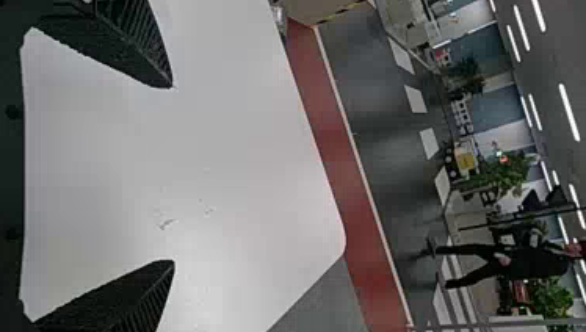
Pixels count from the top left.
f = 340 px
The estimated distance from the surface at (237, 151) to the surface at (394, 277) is 3.028 m.
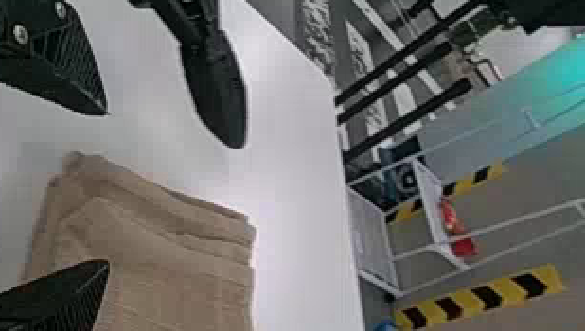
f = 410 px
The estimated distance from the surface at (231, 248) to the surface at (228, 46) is 0.169 m.
